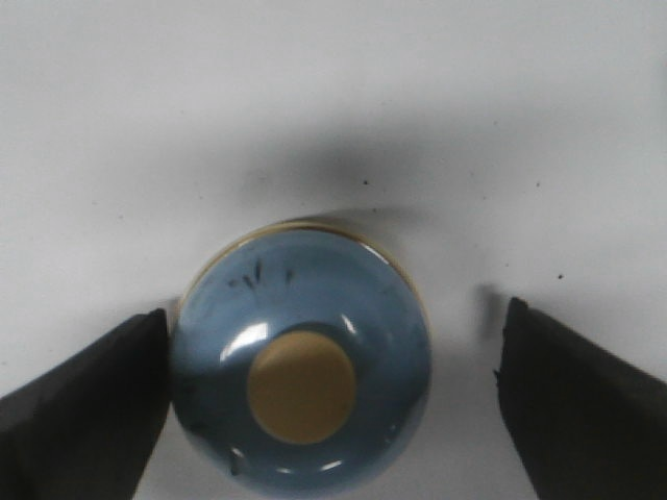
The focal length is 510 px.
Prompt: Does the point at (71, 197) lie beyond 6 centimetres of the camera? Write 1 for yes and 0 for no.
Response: 1

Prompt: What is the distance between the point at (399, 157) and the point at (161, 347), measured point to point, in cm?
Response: 7.7 centimetres or so.

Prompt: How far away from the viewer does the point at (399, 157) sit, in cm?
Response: Maybe 14.0 centimetres.

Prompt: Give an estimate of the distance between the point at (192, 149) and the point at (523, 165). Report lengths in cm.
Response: Approximately 9.0 centimetres.

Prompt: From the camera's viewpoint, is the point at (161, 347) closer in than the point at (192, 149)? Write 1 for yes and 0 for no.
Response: 1

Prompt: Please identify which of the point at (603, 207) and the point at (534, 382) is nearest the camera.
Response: The nearer one is the point at (534, 382).

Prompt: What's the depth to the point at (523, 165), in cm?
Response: The point at (523, 165) sits about 14.1 centimetres away.

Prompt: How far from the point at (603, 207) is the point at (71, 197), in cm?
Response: Looks like 14.4 centimetres.

